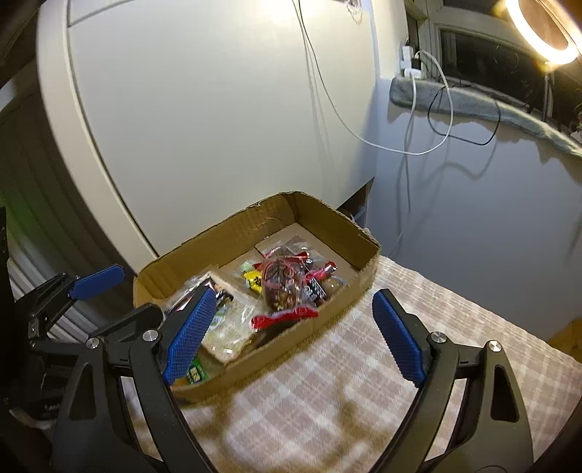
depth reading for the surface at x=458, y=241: 54.7 centimeters
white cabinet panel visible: yep
